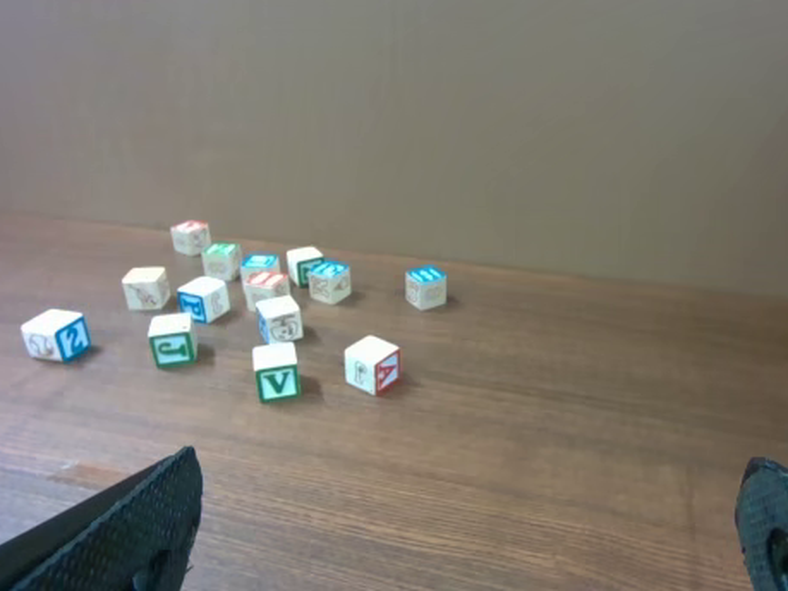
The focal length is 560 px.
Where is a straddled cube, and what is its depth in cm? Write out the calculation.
Position in the image: (172, 341)
Opposite edges: (168, 315), (176, 364)
Size in pixels = √((176 - 168)² + (364 - 315)²) = 50 px
Actual size ≈ 3.9 cm
Distance = focal length · actual size / size in pixels = 560 · 3.9 / 50 = 43.7 cm
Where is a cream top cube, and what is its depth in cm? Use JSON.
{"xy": [272, 356], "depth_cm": 39.9}
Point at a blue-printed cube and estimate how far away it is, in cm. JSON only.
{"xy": [54, 334], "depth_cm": 42.4}
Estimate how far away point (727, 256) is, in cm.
57.4
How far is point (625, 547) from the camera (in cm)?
30.0
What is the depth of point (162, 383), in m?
0.41
